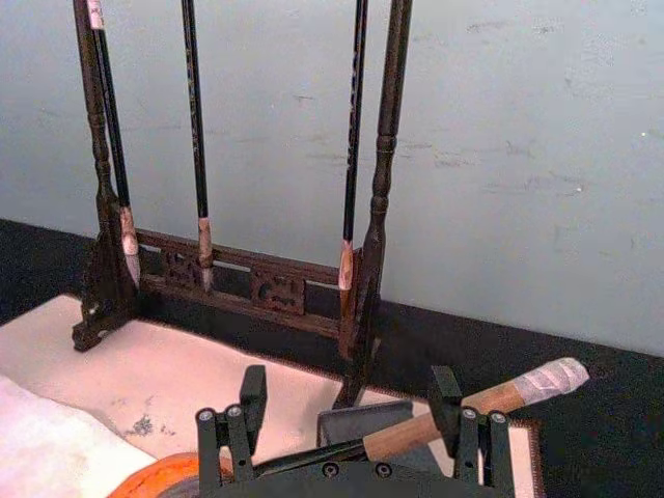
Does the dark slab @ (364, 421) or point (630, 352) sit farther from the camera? Point (630, 352)
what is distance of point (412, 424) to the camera 20.6 cm
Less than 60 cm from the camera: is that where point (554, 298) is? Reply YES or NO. YES
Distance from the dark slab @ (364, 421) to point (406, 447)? 4.7 cm
